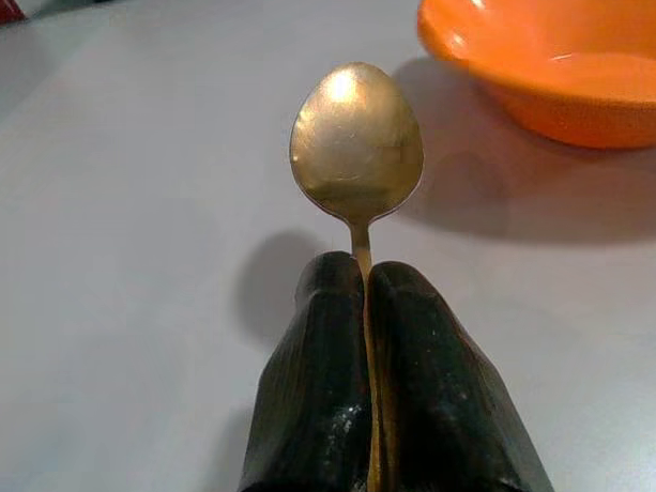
direct distance pixel (164, 276)–pixel (593, 102) (mm) = 166
depth reading for the gold spoon seen at (357, 141) (mm) = 126
pixel (593, 102)/pixel (449, 47) closer to camera = pixel (593, 102)
